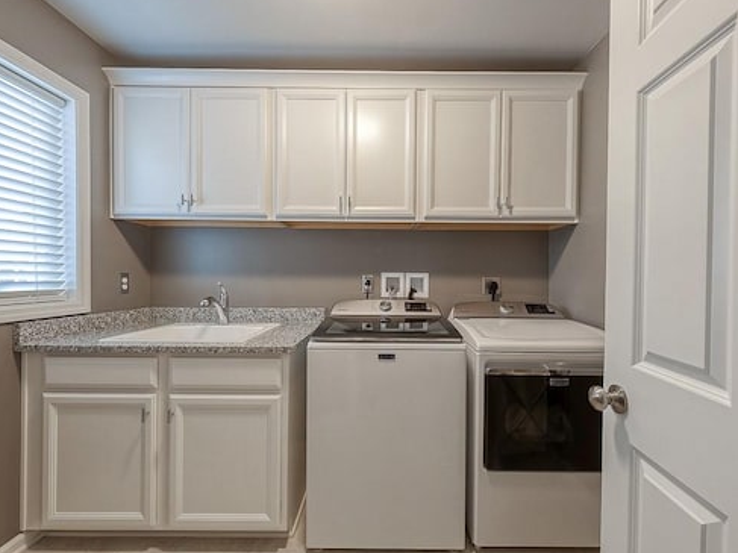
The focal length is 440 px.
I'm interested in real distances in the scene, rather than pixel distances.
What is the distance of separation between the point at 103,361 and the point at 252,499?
2.71ft

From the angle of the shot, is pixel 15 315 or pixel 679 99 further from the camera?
pixel 15 315

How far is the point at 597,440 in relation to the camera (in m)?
1.71

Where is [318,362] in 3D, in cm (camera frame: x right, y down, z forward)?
(-20, 36, 181)

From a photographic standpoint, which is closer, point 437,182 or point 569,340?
point 569,340

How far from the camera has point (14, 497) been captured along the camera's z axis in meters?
1.78

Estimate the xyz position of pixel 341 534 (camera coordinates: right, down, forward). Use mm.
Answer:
(-110, 1052, 1785)

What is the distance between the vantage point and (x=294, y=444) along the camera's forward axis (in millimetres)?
1926

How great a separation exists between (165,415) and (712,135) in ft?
6.37

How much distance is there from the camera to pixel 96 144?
2.18 metres

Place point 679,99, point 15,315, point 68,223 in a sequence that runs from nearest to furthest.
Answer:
1. point 679,99
2. point 15,315
3. point 68,223

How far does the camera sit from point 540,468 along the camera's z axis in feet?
5.70

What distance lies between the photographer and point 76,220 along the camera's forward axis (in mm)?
2070

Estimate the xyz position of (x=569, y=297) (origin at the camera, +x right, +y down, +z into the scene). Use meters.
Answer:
(1.08, 0.11, 2.32)

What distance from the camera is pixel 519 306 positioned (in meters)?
2.43

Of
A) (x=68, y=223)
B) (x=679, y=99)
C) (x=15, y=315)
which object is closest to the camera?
(x=679, y=99)

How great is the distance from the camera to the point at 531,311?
2406 millimetres

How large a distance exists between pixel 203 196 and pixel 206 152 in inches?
8.8

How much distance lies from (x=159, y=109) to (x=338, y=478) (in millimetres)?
1971

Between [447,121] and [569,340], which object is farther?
[447,121]

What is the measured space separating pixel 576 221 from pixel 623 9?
1.48m

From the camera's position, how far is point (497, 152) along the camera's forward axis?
221 centimetres

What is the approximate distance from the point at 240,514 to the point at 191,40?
2174 millimetres
